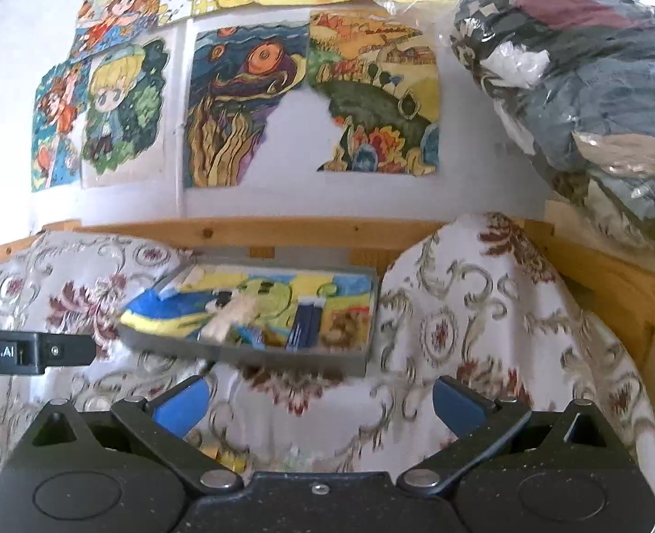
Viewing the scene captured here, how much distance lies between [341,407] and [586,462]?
304mm

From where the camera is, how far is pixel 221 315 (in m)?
0.45

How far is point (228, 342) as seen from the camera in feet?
1.33

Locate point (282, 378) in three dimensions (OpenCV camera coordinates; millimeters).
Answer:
(-50, 124, 371)

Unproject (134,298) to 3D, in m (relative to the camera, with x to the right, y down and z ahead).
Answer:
(-0.301, 0.045, 0.481)

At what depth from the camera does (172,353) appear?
418mm

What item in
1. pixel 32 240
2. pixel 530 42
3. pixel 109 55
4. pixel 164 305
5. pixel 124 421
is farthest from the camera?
pixel 109 55

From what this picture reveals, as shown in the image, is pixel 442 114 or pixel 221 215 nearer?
pixel 442 114

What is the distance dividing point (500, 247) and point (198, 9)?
78.0cm

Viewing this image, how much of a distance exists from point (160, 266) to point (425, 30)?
0.62m

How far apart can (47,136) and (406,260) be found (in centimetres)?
99.3

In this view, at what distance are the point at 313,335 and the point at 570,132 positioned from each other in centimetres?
41.9

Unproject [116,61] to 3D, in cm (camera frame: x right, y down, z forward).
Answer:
(-51.7, -52.8, 63.5)

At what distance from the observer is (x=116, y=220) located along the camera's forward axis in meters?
0.72

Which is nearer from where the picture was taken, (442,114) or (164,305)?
(164,305)

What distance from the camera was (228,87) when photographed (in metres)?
0.64

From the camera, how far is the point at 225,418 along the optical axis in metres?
0.33

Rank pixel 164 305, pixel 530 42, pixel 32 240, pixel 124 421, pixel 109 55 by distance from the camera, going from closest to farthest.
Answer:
1. pixel 124 421
2. pixel 530 42
3. pixel 164 305
4. pixel 32 240
5. pixel 109 55

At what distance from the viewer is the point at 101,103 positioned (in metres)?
0.66

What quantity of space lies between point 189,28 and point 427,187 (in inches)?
25.42

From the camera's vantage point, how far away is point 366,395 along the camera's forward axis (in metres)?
0.34

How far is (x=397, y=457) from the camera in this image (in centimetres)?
28.6

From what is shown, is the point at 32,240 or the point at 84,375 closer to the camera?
the point at 84,375
